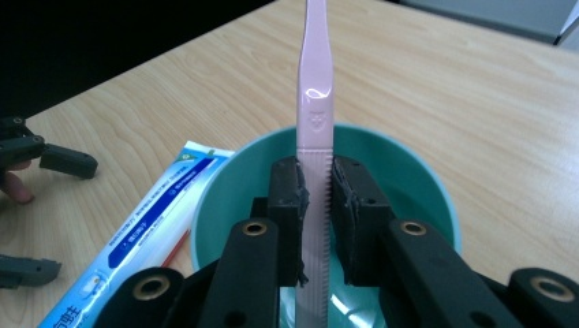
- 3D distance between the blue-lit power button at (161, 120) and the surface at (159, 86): Not in view.
